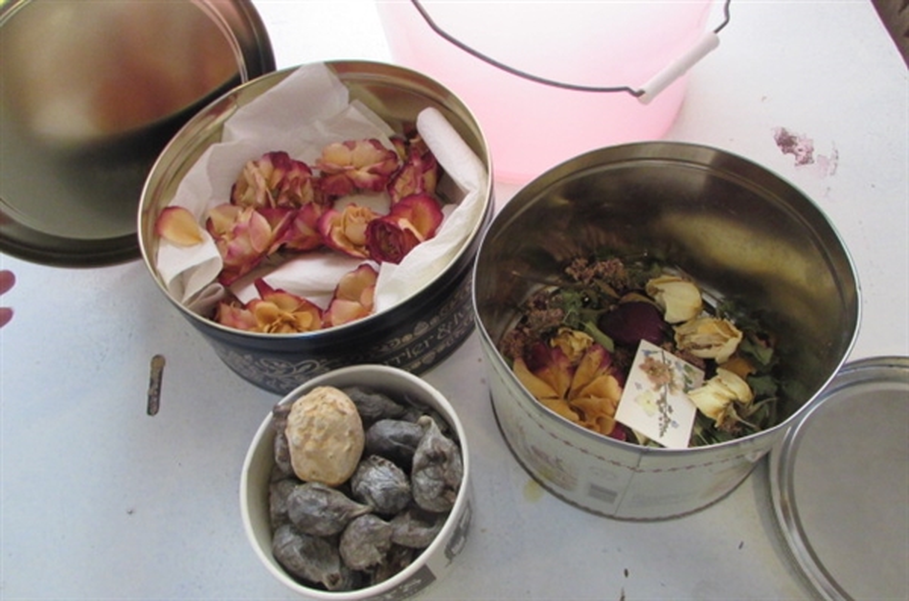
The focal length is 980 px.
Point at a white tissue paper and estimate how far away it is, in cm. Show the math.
Location: (305, 140)
Edge pixels: (162, 239), (484, 170)
Size in the image = √((484 − 162)² + (239 − 170)²) = 329 px
Actual size ≈ 20.8 cm
Distance from the camera = focal length × actual size ÷ size in the image = 980 × 20.8 ÷ 329 = 62.0 cm
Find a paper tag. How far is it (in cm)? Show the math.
Location: (659, 397)
Edge pixels: (653, 344), (664, 445)
Size in the image = √((664 − 653)² + (445 − 344)²) = 102 px
Actual size ≈ 5.9 cm
Distance from the camera = focal length × actual size ÷ size in the image = 980 × 5.9 ÷ 102 = 56.7 cm
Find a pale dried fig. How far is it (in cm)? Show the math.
Location: (324, 436)
Edge pixels: (323, 386), (326, 483)
Size in the image = √((326 − 323)² + (483 − 386)²) = 97 px
Actual size ≈ 5.0 cm
Distance from the camera = focal length × actual size ÷ size in the image = 980 × 5.0 ÷ 97 = 50.5 cm
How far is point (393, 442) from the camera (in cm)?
51.5
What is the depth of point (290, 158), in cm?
64.2
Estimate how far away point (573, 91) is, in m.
0.605
